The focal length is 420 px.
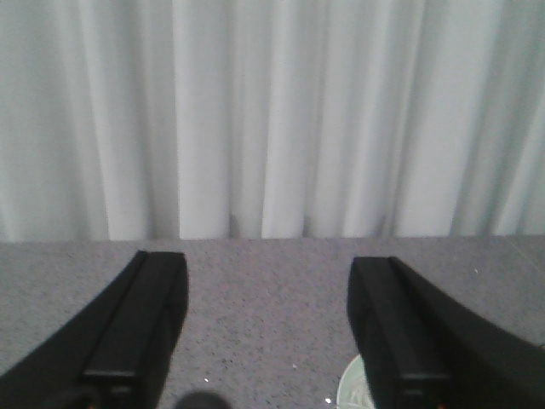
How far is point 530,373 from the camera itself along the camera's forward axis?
0.065 m

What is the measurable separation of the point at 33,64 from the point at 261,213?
40.3 cm

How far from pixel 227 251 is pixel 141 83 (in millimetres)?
285

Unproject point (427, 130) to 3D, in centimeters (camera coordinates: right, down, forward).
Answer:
(23.9, -8.5, 64.8)

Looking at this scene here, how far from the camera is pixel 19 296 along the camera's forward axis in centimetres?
56.0

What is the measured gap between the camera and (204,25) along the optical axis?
0.557 m

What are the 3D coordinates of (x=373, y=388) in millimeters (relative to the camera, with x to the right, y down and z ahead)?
(22, 44, 91)

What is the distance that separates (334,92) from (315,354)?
0.367m

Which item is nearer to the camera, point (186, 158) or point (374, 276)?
point (374, 276)

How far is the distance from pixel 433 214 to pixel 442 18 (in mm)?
303

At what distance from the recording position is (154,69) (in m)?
0.610

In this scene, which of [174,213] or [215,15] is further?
[174,213]

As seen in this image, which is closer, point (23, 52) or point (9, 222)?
point (23, 52)

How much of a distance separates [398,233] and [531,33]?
360 mm

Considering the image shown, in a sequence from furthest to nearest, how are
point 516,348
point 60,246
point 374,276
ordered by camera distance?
point 60,246 > point 374,276 > point 516,348

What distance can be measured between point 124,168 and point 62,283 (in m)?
0.183

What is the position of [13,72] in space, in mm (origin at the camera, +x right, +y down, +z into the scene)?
(-362, -157, 586)

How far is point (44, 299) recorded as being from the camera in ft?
1.824

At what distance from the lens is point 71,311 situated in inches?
21.10

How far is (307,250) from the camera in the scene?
2.194 ft

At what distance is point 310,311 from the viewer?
1.785ft

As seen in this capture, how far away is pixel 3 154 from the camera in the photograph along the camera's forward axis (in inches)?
24.59

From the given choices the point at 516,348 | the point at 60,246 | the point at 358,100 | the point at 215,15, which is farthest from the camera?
the point at 60,246
